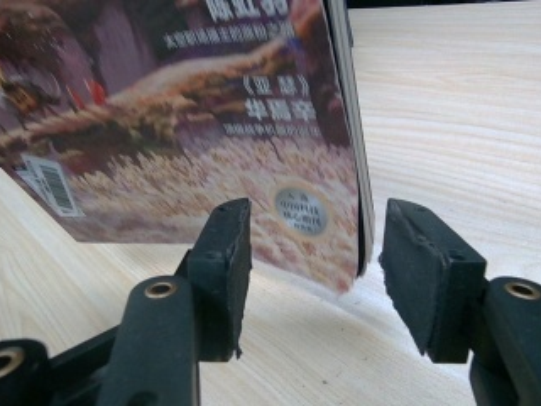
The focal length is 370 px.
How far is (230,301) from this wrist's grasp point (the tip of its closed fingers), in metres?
0.04

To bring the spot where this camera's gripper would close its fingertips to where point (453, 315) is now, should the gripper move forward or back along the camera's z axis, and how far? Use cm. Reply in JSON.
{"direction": "back", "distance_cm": 4.1}

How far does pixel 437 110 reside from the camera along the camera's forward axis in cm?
29.4

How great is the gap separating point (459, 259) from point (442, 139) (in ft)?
0.75

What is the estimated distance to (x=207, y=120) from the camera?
0.14 metres

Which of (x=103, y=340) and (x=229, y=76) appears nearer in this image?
(x=103, y=340)

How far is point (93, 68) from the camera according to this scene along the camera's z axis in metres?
0.14

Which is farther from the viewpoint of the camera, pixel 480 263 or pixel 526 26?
pixel 526 26

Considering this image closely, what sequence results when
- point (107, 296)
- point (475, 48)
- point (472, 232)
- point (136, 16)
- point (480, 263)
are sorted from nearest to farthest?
point (480, 263)
point (136, 16)
point (472, 232)
point (107, 296)
point (475, 48)

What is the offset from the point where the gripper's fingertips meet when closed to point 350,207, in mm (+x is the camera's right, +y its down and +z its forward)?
(17, -7, 27)

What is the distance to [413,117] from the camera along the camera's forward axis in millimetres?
298

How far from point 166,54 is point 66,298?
215 mm

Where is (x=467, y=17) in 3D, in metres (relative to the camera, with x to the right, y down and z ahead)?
(0.218, -0.205, 0.396)

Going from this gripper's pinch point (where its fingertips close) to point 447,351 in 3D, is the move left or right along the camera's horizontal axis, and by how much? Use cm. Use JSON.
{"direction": "right", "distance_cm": 2.3}

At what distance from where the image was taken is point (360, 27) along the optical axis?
18.40 inches

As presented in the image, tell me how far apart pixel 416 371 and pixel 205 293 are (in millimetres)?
134

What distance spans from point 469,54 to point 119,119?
1.078 ft

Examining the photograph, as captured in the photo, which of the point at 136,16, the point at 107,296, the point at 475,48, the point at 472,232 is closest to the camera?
the point at 136,16

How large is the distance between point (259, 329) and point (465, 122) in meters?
0.21

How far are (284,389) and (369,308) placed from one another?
0.193 ft

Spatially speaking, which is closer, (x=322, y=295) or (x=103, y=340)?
(x=103, y=340)

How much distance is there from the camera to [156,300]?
67 mm

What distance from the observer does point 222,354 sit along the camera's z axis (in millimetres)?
76

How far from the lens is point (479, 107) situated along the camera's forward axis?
11.06 inches

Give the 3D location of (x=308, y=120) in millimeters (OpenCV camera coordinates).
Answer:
(13, -27, 122)

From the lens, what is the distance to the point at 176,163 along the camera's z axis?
16.6 centimetres

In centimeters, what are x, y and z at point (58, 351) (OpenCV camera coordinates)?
(-13.4, 9.4, 23.6)
